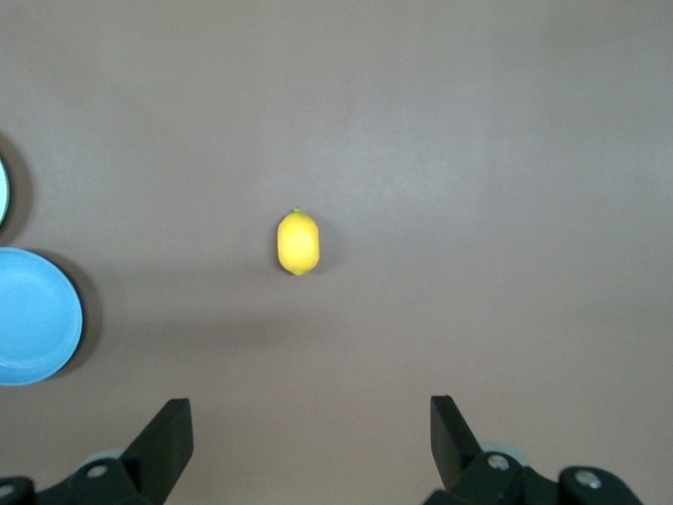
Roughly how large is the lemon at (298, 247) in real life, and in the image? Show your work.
Physical size ≈ 9.2 cm
Edge pixels: (298, 208), (298, 275)
Apparent size = 275 - 208 = 67 px
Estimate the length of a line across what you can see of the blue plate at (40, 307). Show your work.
Physical size ≈ 17.7 cm
Edge pixels: (41, 257), (41, 379)
Apparent size = 379 - 257 = 122 px
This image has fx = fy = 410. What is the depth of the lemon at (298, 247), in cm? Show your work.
Depth = focal length * physical size / apparent size = 410 * 9.2 / 67 = 56.3 cm
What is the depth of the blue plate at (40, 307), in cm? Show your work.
Depth = focal length * physical size / apparent size = 410 * 17.7 / 122 = 59.5 cm
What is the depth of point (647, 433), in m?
0.654
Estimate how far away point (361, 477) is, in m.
0.641
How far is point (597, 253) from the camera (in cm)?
62.0
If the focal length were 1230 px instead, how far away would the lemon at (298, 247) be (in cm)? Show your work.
Depth = focal length * physical size / apparent size = 1230 * 9.2 / 67 = 168.9 cm
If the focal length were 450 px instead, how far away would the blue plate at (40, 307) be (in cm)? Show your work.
Depth = focal length * physical size / apparent size = 450 * 17.7 / 122 = 65.3 cm
